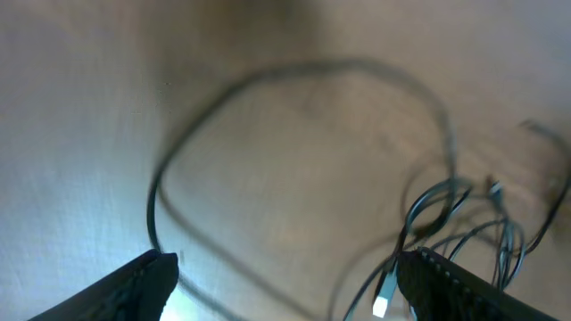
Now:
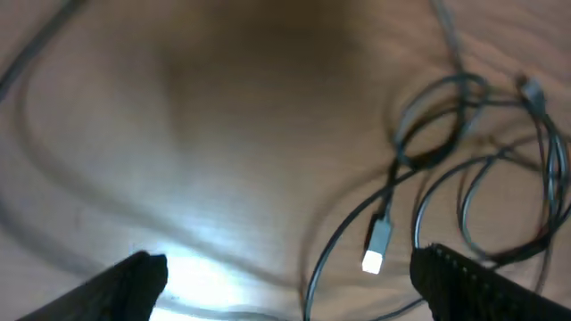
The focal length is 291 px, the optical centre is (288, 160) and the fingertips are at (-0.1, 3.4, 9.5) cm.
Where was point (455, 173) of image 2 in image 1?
[439, 246]
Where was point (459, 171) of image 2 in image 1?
[442, 245]
